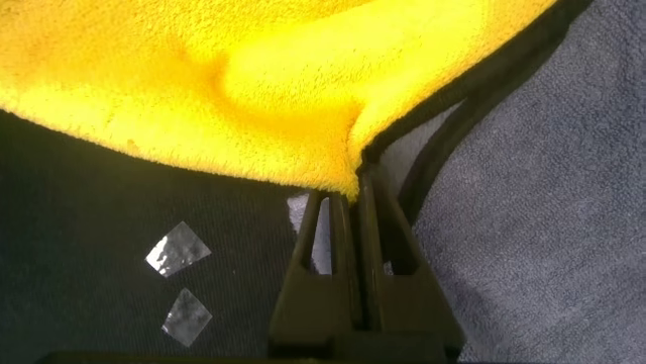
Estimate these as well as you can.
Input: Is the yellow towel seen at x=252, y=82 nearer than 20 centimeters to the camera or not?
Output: Yes
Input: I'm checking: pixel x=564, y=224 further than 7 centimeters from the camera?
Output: Yes
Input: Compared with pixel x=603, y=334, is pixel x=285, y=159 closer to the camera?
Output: Yes
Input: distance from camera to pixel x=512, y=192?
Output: ~15.0 centimeters
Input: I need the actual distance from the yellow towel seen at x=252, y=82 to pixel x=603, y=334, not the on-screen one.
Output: ~20.4 centimeters
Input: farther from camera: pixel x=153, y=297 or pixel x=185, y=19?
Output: Pixel x=153, y=297
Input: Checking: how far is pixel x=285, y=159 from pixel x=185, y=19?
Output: ~6.7 centimeters
